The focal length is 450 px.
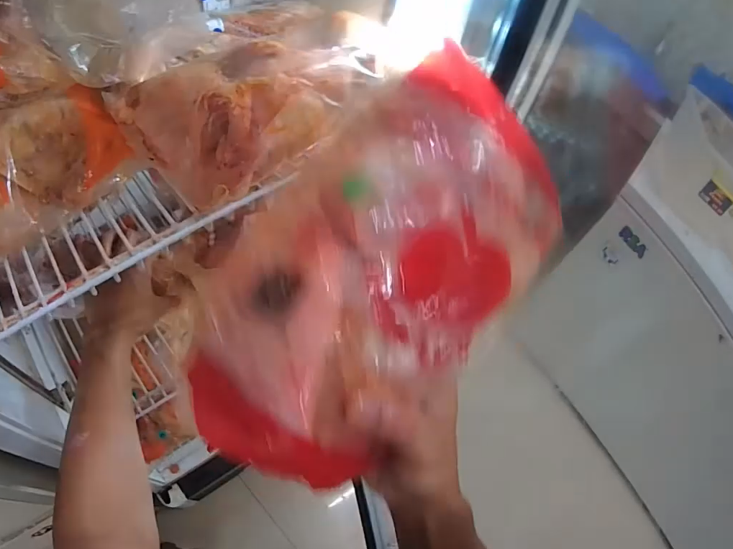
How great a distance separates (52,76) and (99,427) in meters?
0.276

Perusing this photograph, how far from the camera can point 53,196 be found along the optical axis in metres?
0.266

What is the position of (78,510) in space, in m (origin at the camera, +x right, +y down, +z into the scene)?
(-0.179, 0.160, 0.216)

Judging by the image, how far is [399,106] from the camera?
21.9 cm

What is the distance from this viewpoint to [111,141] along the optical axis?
0.947 feet

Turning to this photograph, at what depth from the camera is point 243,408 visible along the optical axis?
0.170 metres

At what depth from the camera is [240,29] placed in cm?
34.9

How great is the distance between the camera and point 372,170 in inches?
8.04

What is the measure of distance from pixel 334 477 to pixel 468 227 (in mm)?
137

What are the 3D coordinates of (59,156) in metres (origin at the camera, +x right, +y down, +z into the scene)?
(-0.224, -0.090, 0.265)

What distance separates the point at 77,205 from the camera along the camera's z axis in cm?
27.5

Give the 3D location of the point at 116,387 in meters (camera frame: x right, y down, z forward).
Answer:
(-0.204, 0.097, 0.319)

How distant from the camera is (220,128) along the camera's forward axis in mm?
276

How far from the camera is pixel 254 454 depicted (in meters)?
0.172
